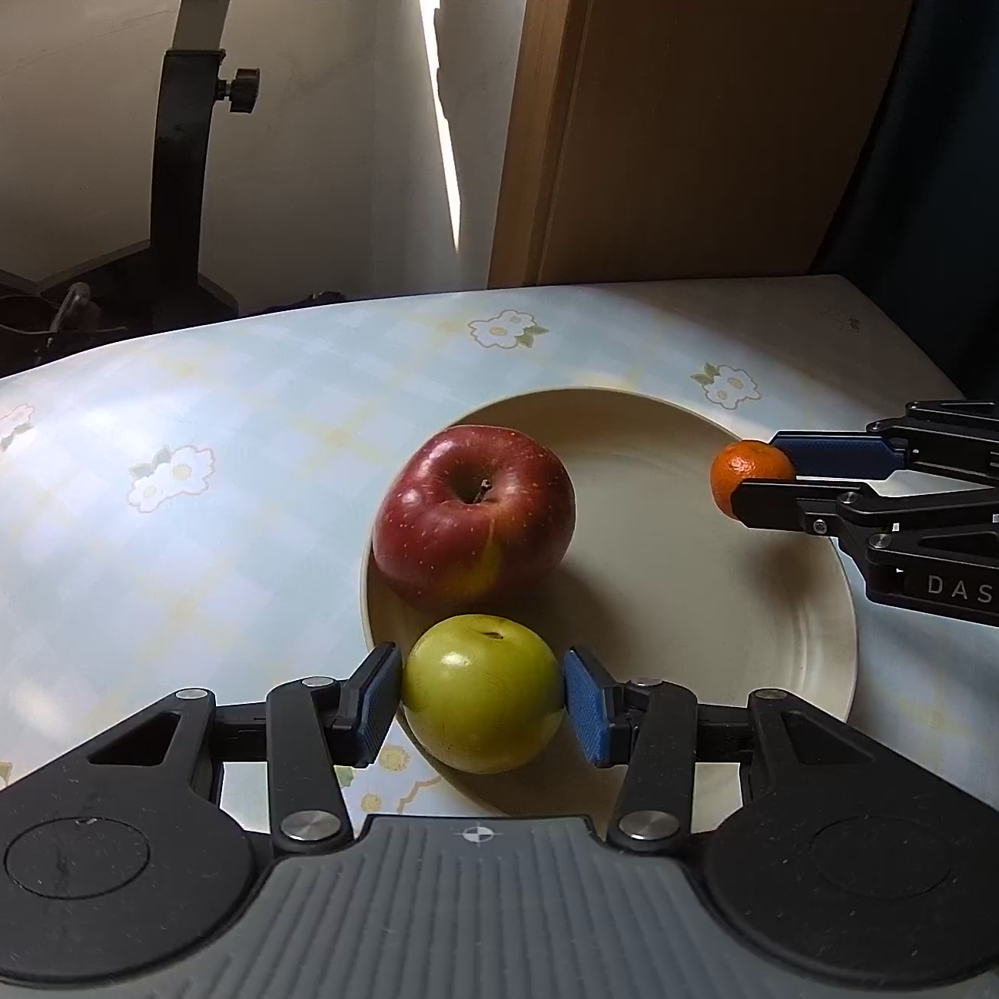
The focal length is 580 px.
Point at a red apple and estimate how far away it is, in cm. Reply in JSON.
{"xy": [475, 518], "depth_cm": 17.0}
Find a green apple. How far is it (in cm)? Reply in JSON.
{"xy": [483, 685], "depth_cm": 13.3}
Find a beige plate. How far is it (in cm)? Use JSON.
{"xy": [680, 595], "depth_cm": 22.6}
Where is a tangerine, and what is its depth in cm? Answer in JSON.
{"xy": [748, 459], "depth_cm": 20.6}
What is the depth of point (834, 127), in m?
0.33
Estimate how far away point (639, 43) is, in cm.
25.0
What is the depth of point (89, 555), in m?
0.21
